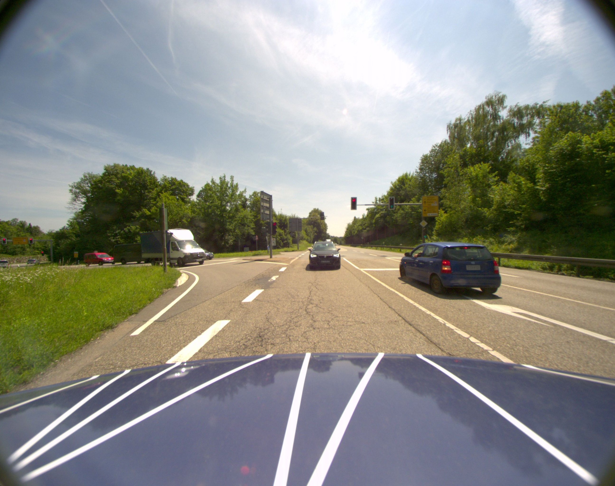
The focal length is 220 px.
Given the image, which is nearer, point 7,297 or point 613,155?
point 7,297

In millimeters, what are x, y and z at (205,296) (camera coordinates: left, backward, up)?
(3370, -7021, -1664)

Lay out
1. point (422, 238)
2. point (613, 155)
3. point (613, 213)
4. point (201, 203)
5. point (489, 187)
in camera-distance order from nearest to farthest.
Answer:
point (613, 155) < point (613, 213) < point (489, 187) < point (422, 238) < point (201, 203)

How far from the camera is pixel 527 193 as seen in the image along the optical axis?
14.5 m

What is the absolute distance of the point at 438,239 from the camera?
25.9 metres

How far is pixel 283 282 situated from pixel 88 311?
19.2 feet

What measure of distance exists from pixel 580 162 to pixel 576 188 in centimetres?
161

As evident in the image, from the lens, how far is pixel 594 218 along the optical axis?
11.4m

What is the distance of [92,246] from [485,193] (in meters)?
73.7

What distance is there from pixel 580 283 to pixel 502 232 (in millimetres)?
12110

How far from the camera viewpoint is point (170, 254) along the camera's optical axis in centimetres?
1812

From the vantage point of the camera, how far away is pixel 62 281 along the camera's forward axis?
906 cm

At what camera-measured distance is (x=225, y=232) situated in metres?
47.4

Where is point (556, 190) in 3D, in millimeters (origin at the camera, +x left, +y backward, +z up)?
(-14622, -12715, 3205)

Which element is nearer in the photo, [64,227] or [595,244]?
[595,244]

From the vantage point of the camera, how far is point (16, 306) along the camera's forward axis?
235 inches

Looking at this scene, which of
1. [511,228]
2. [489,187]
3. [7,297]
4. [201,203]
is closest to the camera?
[7,297]

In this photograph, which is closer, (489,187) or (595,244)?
(595,244)

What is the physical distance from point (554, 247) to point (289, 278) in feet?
50.5

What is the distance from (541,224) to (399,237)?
81.3ft

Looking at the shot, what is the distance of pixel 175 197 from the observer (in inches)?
2131

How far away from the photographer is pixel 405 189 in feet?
134

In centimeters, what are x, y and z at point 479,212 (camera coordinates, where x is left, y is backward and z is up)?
(-1685, -2135, 328)
